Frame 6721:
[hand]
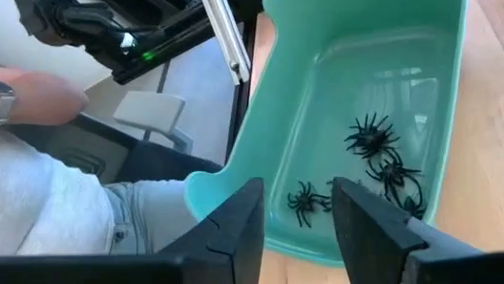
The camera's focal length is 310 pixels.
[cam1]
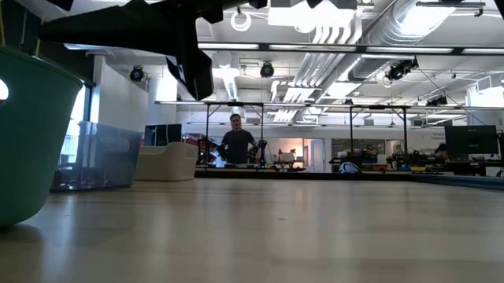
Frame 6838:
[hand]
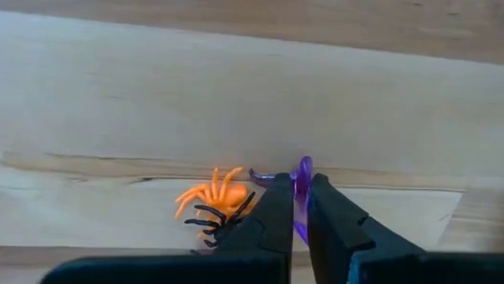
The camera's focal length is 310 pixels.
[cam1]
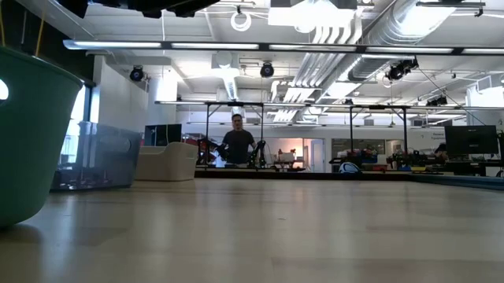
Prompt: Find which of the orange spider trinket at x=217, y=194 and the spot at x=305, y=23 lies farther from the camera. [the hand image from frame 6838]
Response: orange spider trinket at x=217, y=194

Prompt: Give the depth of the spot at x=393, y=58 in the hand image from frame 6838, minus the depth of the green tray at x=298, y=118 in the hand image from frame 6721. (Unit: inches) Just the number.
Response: -6.5

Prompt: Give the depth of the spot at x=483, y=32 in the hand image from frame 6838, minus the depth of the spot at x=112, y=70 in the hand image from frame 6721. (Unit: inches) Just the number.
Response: -16.7

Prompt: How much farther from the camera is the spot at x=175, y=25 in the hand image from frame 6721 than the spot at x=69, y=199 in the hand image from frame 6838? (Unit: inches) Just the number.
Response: 14.0

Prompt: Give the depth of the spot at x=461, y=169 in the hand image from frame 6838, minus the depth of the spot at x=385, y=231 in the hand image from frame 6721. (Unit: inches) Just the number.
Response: 2.3

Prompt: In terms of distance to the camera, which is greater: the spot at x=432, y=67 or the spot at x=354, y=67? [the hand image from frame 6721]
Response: spot at x=354, y=67

